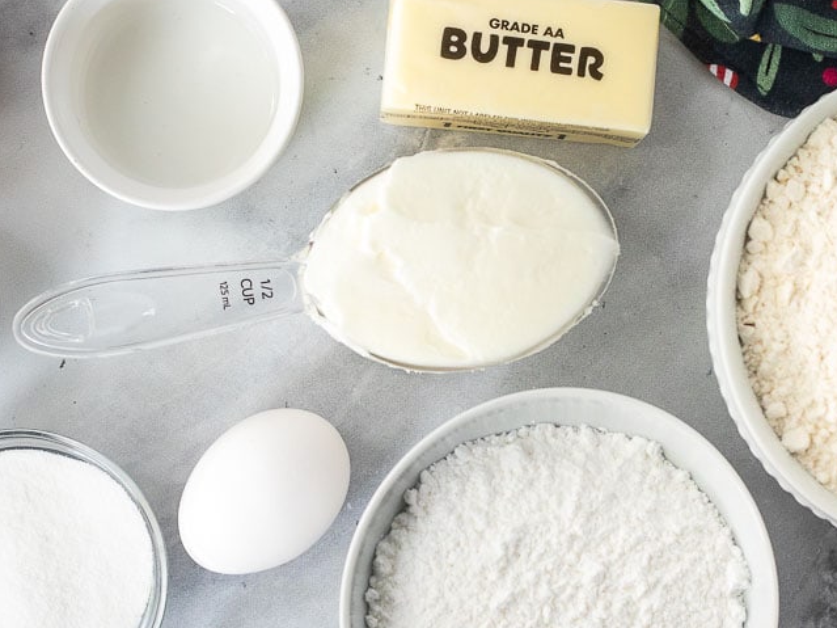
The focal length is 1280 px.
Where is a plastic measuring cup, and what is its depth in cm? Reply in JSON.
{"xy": [250, 295], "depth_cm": 40.4}
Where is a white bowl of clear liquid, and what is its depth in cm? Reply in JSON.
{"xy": [172, 79], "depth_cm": 40.9}
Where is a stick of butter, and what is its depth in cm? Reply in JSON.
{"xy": [519, 62], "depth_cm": 39.1}
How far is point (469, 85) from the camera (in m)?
0.390
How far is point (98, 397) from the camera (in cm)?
42.4
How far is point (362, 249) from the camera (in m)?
0.382
